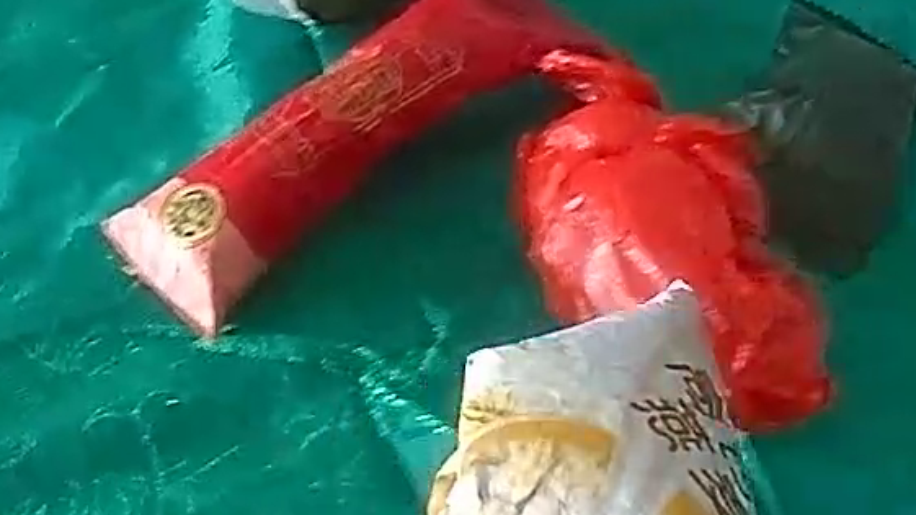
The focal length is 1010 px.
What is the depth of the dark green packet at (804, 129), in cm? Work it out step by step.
Real size ≈ 4.7 cm
Edges: (744, 91), (900, 191)
Size in pixels = √((900 − 744)² + (191 − 91)²) = 185 px
Depth = focal length × real size ÷ size in pixels = 1010 × 4.7 ÷ 185 = 25.7 cm
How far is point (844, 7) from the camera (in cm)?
30.6
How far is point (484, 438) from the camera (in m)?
0.105
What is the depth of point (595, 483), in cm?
10.0
